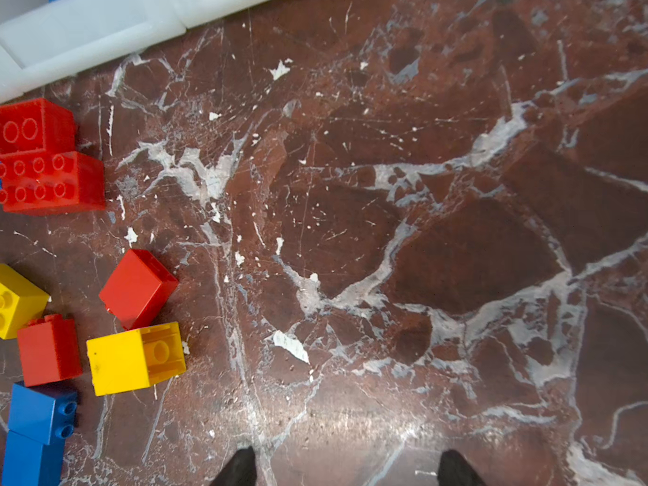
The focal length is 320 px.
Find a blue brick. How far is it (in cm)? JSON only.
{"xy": [42, 406], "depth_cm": 21.7}
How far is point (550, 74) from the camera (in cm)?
16.5
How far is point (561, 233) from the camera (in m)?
0.17
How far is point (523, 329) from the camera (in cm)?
17.0
